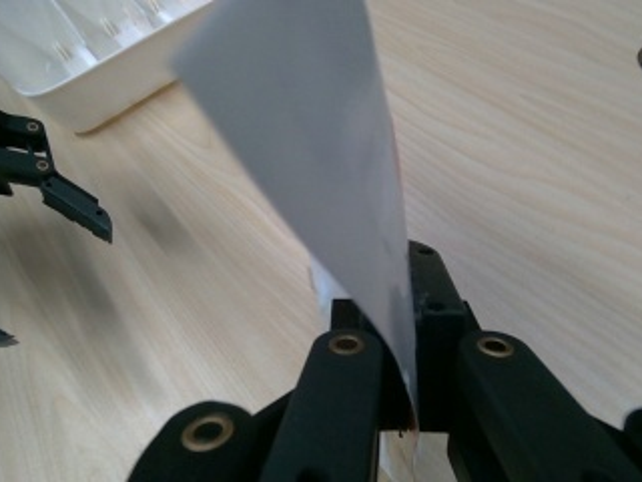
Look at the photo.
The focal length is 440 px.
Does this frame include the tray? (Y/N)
Y.

